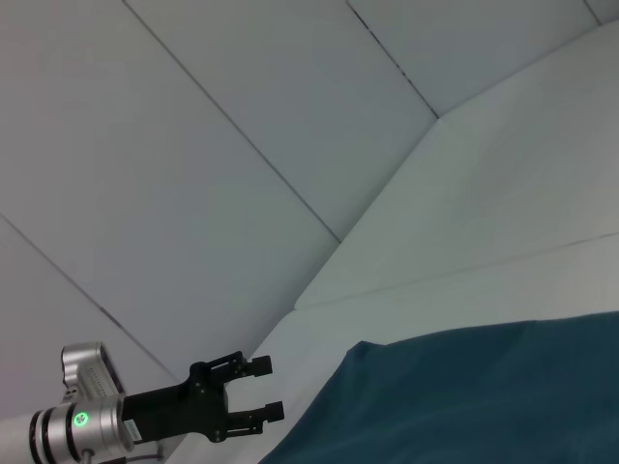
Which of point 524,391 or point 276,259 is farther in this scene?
point 276,259

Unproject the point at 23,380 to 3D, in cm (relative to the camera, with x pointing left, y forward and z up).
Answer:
(42.7, 86.5, -21.3)

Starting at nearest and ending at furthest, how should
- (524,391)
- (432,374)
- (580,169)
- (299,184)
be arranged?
(524,391) → (432,374) → (580,169) → (299,184)

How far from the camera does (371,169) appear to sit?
1.222 metres

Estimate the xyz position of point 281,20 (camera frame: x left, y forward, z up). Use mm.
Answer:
(67, 1177, 428)

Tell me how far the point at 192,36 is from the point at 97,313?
524 millimetres

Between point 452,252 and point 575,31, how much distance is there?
0.584 m

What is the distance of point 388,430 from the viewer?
496 mm

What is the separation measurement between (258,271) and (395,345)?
1.582 feet

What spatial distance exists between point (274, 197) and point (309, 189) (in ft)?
0.260

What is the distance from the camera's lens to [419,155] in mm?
1224

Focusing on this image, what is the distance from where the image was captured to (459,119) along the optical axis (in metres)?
1.212

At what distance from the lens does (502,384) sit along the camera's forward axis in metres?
0.421

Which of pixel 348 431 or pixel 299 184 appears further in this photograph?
pixel 299 184

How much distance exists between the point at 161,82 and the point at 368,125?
43.5cm

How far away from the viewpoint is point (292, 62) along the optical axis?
1.173 meters

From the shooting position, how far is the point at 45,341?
2.912 feet

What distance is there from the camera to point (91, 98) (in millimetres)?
977

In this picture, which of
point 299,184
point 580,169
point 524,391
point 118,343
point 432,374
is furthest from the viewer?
point 299,184

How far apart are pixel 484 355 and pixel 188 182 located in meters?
0.674

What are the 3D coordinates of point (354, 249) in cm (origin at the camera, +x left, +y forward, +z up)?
(-6.9, 103.8, -2.6)

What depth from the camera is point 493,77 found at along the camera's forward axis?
119.7cm
